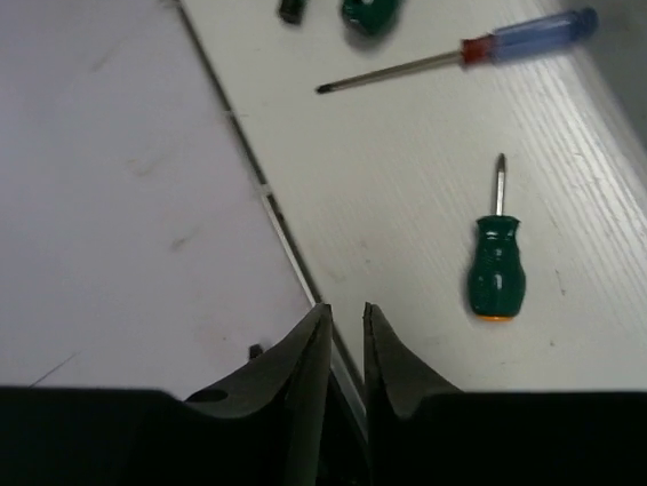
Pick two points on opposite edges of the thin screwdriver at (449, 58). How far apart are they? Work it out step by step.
Actual size ≈ 17.2 cm
Opposite edges: (317, 92), (597, 21)
Size in pixels = √((597 − 317)² + (92 − 21)²) = 289 px
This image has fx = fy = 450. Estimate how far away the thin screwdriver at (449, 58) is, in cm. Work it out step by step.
Distance from the camera = focal length × actual size / size in pixels = 450 × 17.2 / 289 = 26.8 cm
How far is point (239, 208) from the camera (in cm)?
32.5
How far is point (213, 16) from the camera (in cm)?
32.4
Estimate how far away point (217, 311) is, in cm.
33.7
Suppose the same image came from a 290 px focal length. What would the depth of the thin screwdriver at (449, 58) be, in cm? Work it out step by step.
Distance from the camera = focal length × actual size / size in pixels = 290 × 17.2 / 289 = 17.3 cm
